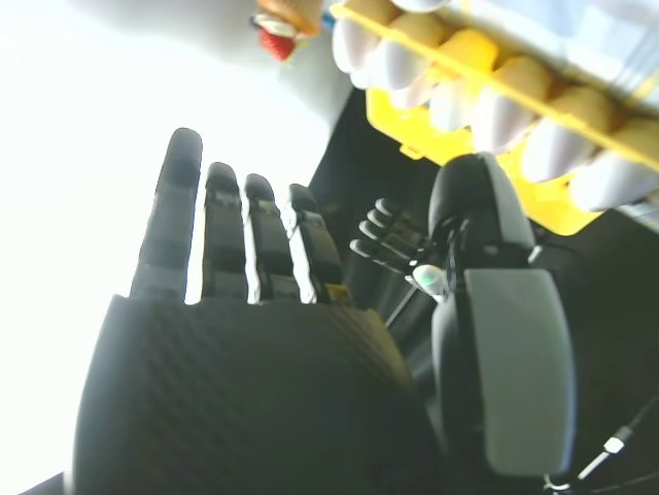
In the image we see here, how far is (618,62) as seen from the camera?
17.7 cm

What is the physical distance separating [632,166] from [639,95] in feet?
0.138

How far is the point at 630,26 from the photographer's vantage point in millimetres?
151

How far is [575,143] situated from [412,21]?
142 millimetres

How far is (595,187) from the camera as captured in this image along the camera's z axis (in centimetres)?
23.0

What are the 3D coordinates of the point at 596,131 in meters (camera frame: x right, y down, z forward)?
(0.165, -0.090, 0.215)

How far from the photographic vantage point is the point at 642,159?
20.1cm

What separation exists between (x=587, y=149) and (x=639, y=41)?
0.254 feet

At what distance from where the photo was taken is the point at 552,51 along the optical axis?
20.4 centimetres

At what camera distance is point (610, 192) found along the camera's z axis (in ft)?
0.741

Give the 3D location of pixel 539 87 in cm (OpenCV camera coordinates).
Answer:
(13.5, -12.6, 22.8)

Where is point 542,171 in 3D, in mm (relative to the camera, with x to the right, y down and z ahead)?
(143, -71, 240)

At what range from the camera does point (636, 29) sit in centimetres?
15.0

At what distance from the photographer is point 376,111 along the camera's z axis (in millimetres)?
428

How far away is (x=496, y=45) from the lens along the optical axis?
0.238 m

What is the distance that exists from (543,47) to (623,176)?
9.6 centimetres
